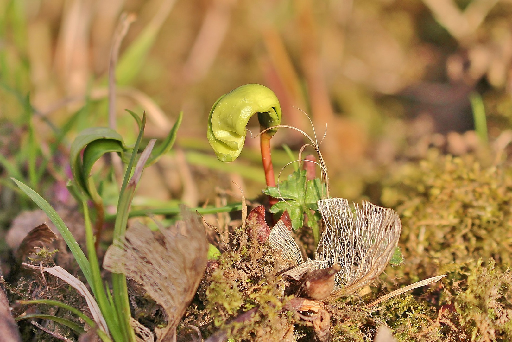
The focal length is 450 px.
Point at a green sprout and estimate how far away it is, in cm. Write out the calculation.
Pixel: (237, 120)
Edge pixels: (243, 85), (271, 203)
Size in pixels = √((271 - 243)² + (203 - 85)²) = 121 px
Actual size ≈ 3.6 cm
Depth = focal length × actual size / size in pixels = 450 × 3.6 / 121 = 13.4 cm
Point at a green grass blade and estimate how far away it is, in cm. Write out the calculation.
Pixel: (177, 210)
Edge pixels: (105, 216), (241, 207)
Size in pixels = √((241 - 105)² + (216 - 207)²) = 136 px
Actual size ≈ 5.4 cm
Depth = focal length × actual size / size in pixels = 450 × 5.4 / 136 = 17.9 cm
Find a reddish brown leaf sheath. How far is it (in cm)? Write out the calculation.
Pixel: (258, 224)
Edge pixels: (255, 207), (260, 243)
Size in pixels = √((260 - 255)² + (243 - 207)²) = 36 px
Actual size ≈ 1.2 cm
Depth = focal length × actual size / size in pixels = 450 × 1.2 / 36 = 15.0 cm
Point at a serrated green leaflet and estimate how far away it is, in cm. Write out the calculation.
Pixel: (296, 196)
Edge pixels: (277, 214), (317, 178)
Size in pixels = √((317 - 277)² + (214 - 178)²) = 54 px
Actual size ≈ 1.8 cm
Depth = focal length × actual size / size in pixels = 450 × 1.8 / 54 = 15.0 cm
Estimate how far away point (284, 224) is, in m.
0.147
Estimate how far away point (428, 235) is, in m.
0.181
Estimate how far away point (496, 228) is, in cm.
17.6
